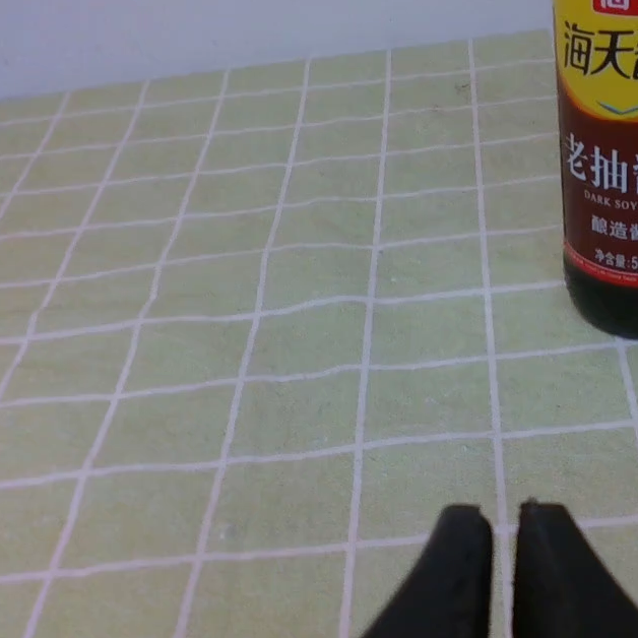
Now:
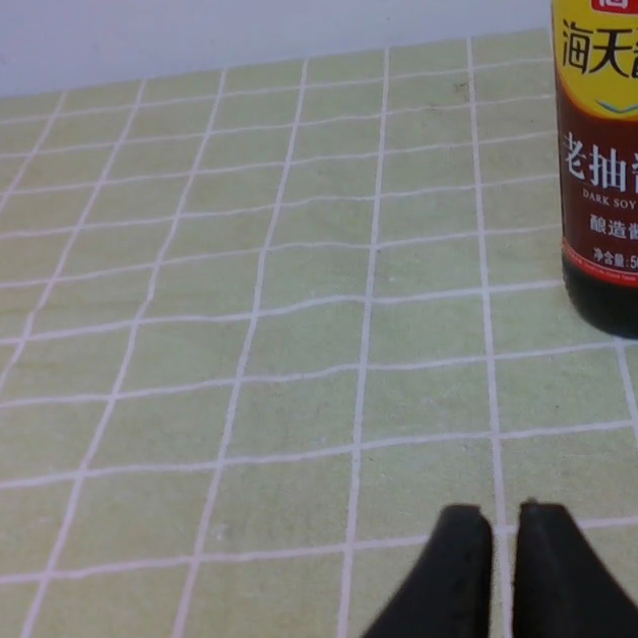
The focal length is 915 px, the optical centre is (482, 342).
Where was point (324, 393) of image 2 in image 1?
[326, 393]
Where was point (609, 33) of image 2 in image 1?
[610, 34]
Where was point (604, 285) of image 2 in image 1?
[606, 286]
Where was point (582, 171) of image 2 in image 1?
[584, 172]
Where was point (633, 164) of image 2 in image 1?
[634, 165]
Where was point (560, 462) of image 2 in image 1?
[561, 462]
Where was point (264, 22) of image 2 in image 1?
[267, 24]
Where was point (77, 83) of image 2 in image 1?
[80, 84]
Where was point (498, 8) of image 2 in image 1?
[499, 10]
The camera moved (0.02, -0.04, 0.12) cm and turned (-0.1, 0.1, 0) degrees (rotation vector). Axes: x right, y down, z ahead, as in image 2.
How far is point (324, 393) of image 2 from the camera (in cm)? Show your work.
Match in image 1: (326, 393)
Lens distortion: small
Without the rotation = (326, 393) rotated by (0.1, -0.1, 0) degrees = (324, 391)
Shift in y = 391 - 393 = -2 px, too small to triangulate
Depth by eye ~ 33.5 cm
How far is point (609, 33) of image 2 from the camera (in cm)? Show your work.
Match in image 1: (610, 34)
Lens distortion: small
Without the rotation = (610, 34) rotated by (0.1, -0.1, 0) degrees = (608, 32)
Shift in x = 608 - 609 = -1 px, too small to triangulate
Depth by eye ~ 25.8 cm
